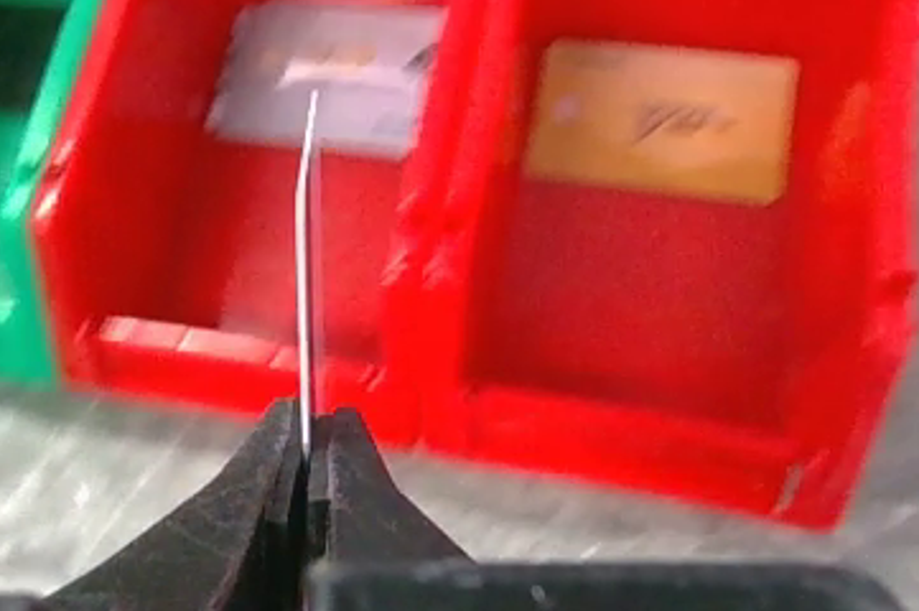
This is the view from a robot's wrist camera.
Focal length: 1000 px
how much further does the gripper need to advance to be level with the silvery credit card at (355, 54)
233 millimetres.

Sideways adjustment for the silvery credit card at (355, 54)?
Right by 2 millimetres.

